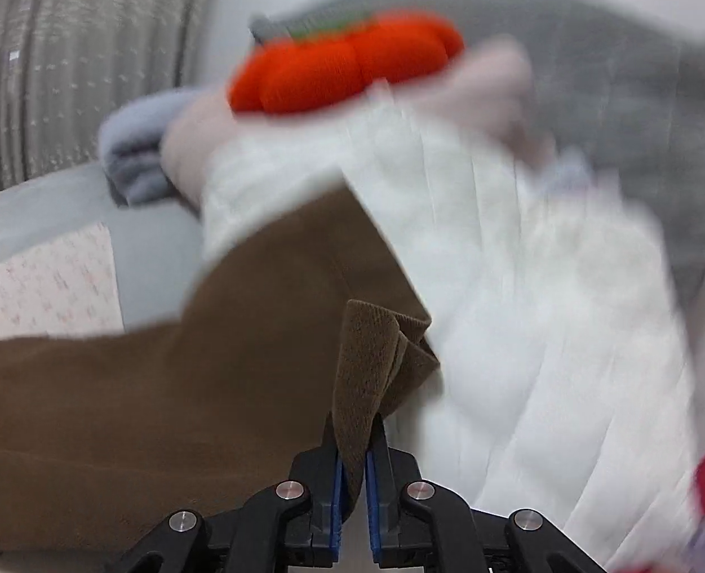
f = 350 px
> Which of the surface at (105, 98) or the surface at (189, 63) is the shorter distance from the camera? Tell me briefly.
The surface at (105, 98).
> which one closer to camera, the surface at (513, 155) or the surface at (568, 214)? Tell me briefly.
That's the surface at (568, 214).
> Find the distance between the surface at (271, 90) and the camera. No need to be exact. Tell me briefly.
About 40 cm.
